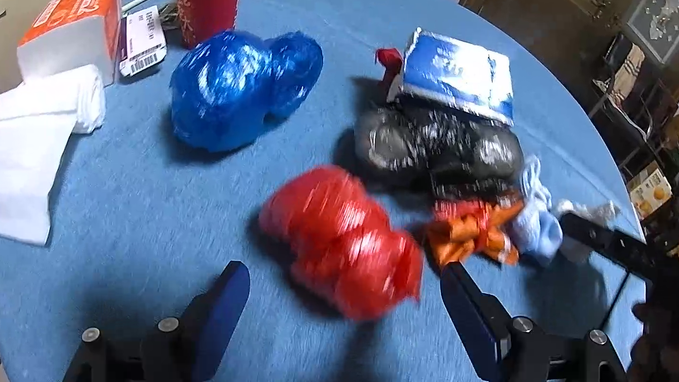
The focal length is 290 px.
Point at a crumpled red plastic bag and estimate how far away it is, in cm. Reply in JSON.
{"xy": [343, 242], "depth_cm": 11.3}
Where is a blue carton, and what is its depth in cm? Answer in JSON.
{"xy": [457, 76], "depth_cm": 17.7}
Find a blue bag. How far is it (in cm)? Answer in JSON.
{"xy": [239, 90], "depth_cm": 13.5}
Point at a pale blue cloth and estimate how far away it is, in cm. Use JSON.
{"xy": [539, 219], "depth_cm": 15.3}
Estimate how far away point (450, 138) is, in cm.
16.3
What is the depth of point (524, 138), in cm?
26.8
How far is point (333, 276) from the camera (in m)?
0.114
